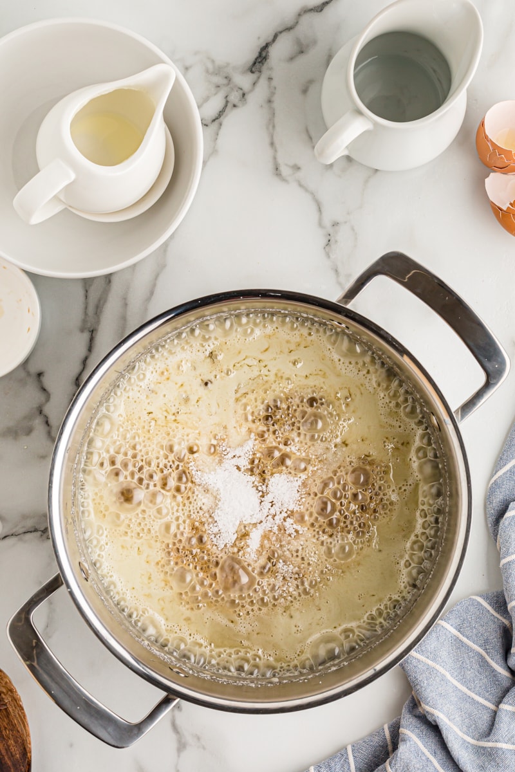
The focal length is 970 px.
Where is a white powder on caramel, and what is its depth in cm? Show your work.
Position in the image: (248, 498)
Edge pixels: (196, 471), (293, 533)
Size in the image = √((293 - 196)² + (533 - 471)²) = 115 px
Physical size ≈ 6.3 cm
Distance = focal length · physical size / size in the image = 970 · 6.3 / 115 = 53.1 cm
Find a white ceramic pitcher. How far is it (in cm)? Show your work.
Position in the image: (100, 147)
Edge pixels: (26, 220), (174, 71)
Size in the image = √((174 - 26)² + (220 - 71)²) = 210 px
Physical size ≈ 10.7 cm
Distance = focal length · physical size / size in the image = 970 · 10.7 / 210 = 49.4 cm
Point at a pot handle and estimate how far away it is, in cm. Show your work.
Position in the image: (69, 684)
Edge pixels: (13, 617), (132, 744)
Size in the image = √((132 - 13)² + (744 - 617)²) = 174 px
Physical size ≈ 9.1 cm
Distance = focal length · physical size / size in the image = 970 · 9.1 / 174 = 50.7 cm
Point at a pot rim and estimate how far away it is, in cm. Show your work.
Position in the image: (184, 682)
Edge pixels: (233, 709), (258, 289)
Size in the image = √((258 - 233)² + (709 - 289)²) = 421 px
Physical size ≈ 21.6 cm
Distance = focal length · physical size / size in the image = 970 · 21.6 / 421 = 49.8 cm
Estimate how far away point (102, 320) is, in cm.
56.5
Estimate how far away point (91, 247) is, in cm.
53.2
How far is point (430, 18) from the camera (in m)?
0.523
